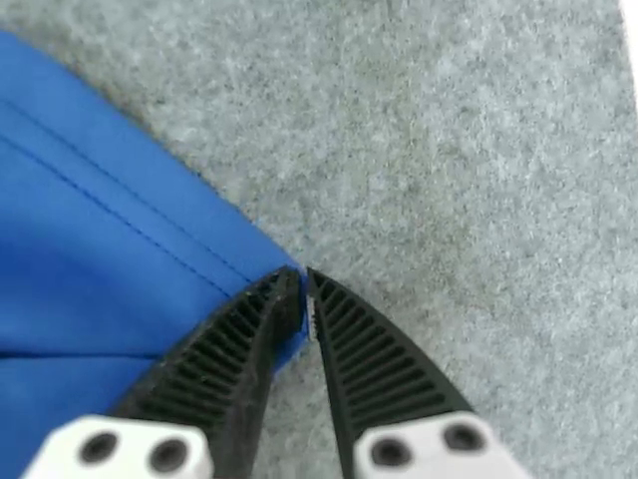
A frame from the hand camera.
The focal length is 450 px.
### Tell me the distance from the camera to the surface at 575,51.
The depth of the surface at 575,51 is 0.165 metres.

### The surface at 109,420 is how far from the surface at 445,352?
Taking depth into account, the surface at 445,352 and the surface at 109,420 are 0.111 metres apart.

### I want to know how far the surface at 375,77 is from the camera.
The camera sees the surface at 375,77 at a depth of 0.134 metres.

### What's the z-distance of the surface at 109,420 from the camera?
The camera is separated from the surface at 109,420 by 0.079 metres.

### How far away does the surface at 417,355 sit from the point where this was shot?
The surface at 417,355 is at a depth of 0.095 metres.

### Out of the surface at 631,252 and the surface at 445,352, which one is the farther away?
In this photo, of the surface at 631,252 and the surface at 445,352, the more distant one is the surface at 631,252.

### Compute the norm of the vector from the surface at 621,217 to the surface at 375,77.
The surface at 621,217 and the surface at 375,77 are 0.127 metres apart.

